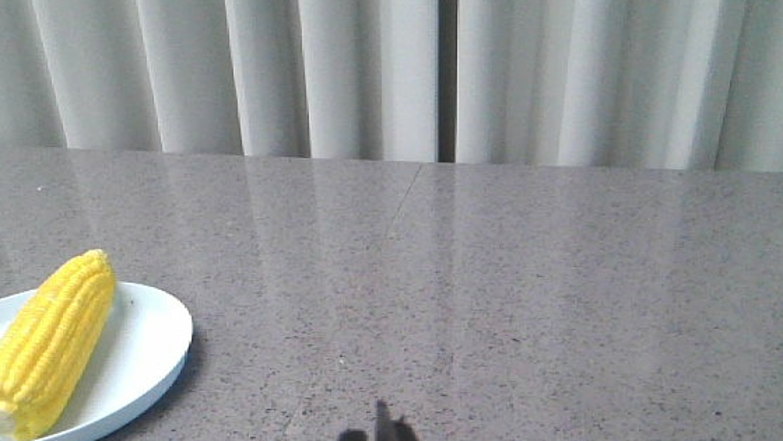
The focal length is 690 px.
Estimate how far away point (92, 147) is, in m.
0.899
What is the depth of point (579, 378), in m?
0.423
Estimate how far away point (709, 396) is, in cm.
40.2
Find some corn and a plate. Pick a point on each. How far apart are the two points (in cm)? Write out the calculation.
Corn: at (24, 384), depth ≈ 37.2 cm
Plate: at (136, 363), depth ≈ 45.0 cm
Difference across the image ≈ 3.4 cm
Depth difference = 45.0 - 37.2 = 7.8 cm
Total distance = √(difference across the image² + depth difference²) = √(3.4² + 7.8²) = 8.5 cm
